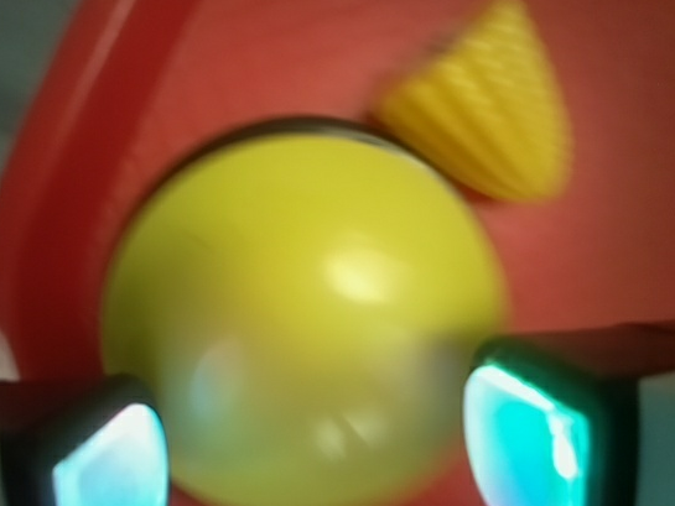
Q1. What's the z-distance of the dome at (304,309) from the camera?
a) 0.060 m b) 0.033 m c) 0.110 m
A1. a

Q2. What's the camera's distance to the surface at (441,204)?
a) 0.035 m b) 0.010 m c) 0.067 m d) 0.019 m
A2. c

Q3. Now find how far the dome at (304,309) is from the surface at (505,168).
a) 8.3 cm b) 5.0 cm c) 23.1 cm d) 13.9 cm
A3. b

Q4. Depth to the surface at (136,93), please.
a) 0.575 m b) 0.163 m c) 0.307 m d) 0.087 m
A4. d

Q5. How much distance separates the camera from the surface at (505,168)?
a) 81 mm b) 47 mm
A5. a

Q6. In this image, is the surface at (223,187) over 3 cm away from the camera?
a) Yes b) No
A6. a

